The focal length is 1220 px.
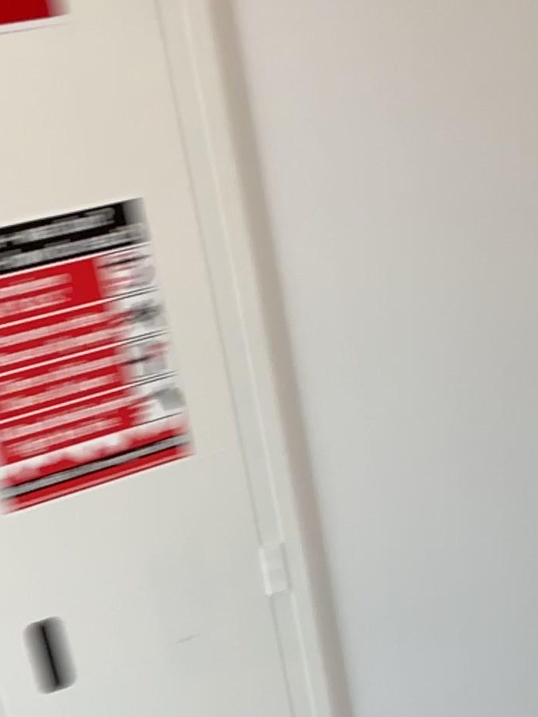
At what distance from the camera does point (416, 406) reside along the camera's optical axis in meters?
1.51

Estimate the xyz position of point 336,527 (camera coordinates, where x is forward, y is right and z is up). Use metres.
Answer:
(1.49, 0.08, -0.21)

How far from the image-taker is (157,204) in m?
1.30

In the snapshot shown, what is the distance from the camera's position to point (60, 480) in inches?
51.6

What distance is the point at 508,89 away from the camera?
4.83 feet

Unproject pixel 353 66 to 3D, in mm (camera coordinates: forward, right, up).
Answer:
(1379, 94, 320)

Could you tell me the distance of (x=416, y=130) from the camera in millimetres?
1431

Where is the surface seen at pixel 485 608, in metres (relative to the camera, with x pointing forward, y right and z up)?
(1.63, 0.29, -0.34)

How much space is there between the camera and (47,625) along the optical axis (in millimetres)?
1337

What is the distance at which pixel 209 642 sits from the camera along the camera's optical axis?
1.44 m

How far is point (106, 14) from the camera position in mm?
1238

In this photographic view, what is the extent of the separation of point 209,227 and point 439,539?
20.6 inches

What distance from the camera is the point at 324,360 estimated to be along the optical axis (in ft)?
4.72
